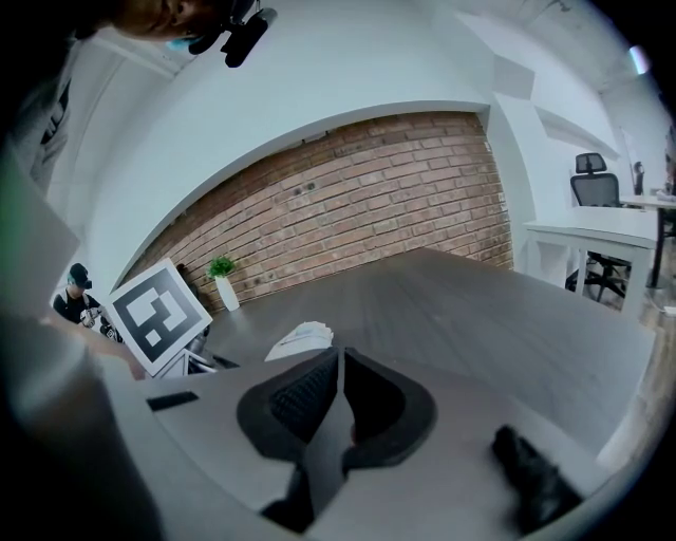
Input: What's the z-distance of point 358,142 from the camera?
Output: 26.1 inches
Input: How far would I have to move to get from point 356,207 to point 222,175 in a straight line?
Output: 28.3 inches
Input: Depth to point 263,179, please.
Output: 28.7 inches
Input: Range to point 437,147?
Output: 25.1 inches
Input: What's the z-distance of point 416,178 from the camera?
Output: 27.0 inches
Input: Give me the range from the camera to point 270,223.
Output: 30.7 inches
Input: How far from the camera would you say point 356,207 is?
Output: 29.1 inches
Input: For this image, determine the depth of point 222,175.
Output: 25.3 inches
